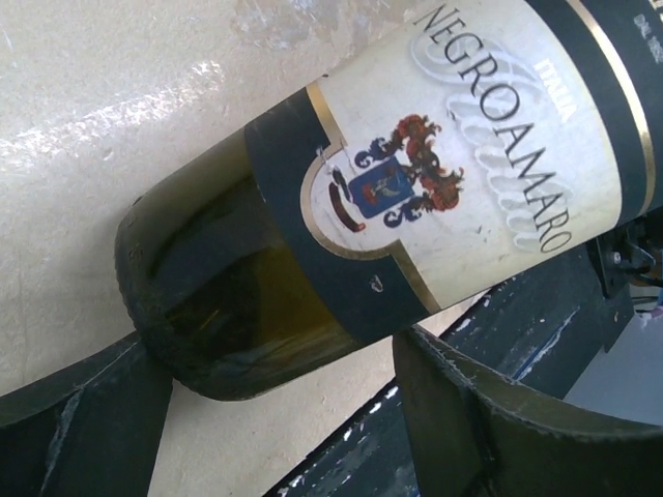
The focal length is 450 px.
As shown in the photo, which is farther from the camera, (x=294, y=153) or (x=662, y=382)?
(x=662, y=382)

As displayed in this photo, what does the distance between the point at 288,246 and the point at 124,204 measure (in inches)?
3.51

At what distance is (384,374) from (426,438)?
12.8 centimetres

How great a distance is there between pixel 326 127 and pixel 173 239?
1.76 inches

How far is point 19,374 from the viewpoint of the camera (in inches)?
5.35

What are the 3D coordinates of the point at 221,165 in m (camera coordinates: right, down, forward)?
(-0.026, -0.020, 0.105)

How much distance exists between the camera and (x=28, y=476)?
0.06 m

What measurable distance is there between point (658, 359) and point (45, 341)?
0.52 metres

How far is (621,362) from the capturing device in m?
0.40

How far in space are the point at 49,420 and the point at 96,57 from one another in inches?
5.02

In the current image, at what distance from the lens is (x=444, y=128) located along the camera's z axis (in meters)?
0.09

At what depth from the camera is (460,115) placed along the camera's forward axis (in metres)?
0.09

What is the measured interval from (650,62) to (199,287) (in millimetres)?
105

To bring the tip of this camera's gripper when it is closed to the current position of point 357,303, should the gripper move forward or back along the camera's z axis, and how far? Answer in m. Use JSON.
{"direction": "back", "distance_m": 0.049}

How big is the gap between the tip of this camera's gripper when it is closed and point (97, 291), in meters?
0.07

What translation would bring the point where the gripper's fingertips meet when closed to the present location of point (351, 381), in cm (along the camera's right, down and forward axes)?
(2.6, 4.1, 7.5)

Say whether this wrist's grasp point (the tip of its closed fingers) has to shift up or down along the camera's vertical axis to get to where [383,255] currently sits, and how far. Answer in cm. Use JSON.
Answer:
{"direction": "up", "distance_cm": 2.4}

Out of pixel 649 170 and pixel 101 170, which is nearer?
pixel 649 170

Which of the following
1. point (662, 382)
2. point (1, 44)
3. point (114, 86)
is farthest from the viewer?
point (662, 382)

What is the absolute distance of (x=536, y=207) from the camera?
0.09 metres

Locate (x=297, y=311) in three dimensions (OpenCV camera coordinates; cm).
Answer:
(-0.8, 1.4, 10.0)

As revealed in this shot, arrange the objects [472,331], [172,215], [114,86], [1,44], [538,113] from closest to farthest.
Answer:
[538,113], [172,215], [1,44], [114,86], [472,331]

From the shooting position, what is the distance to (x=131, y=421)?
0.10 meters

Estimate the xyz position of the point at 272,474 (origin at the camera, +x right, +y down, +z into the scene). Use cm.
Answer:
(-2.6, 10.0, 19.5)

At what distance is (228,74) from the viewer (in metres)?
0.18

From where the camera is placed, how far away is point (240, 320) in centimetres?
10.3

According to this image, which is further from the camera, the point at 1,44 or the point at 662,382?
the point at 662,382
